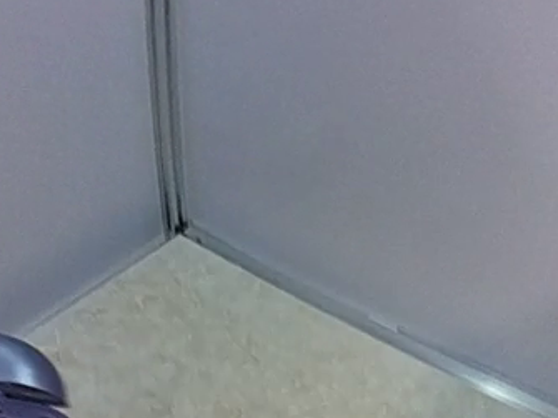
checking depth order, the spot at (x=192, y=207) or the spot at (x=60, y=170) nearer the camera? Answer: The spot at (x=60, y=170)
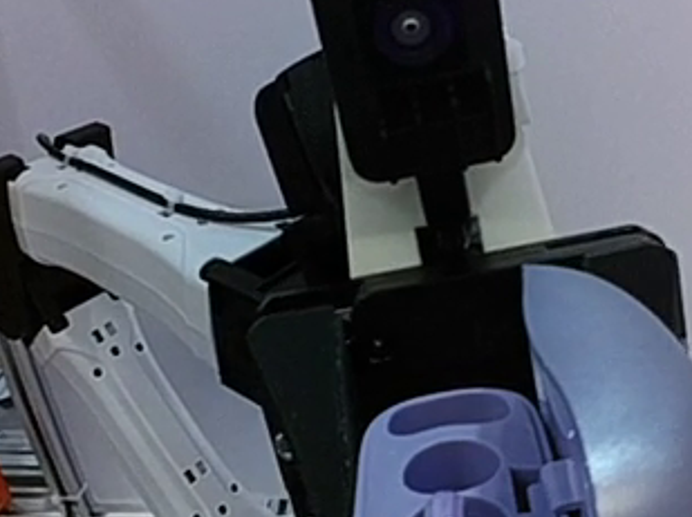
checking depth order, the spot at (x=498, y=236) or the spot at (x=628, y=484) nearer the camera? Answer: The spot at (x=628, y=484)
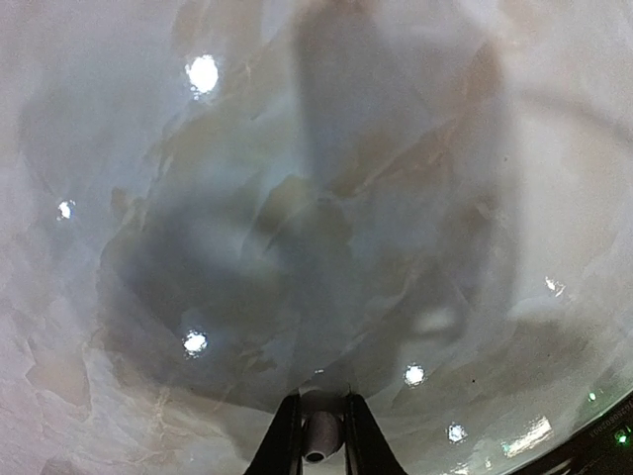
checking depth order, the spot at (x=578, y=442) or the spot at (x=461, y=355) nearer the camera? Answer: The spot at (x=461, y=355)
